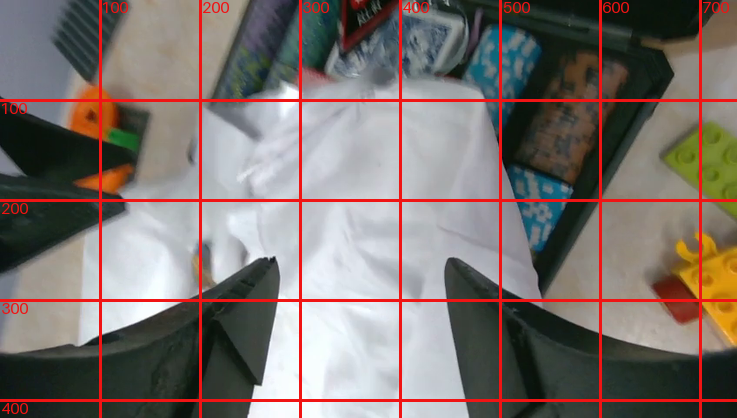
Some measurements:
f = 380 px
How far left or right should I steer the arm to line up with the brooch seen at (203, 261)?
15.3 centimetres to the left
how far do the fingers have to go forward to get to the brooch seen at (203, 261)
roughly 11.3 centimetres
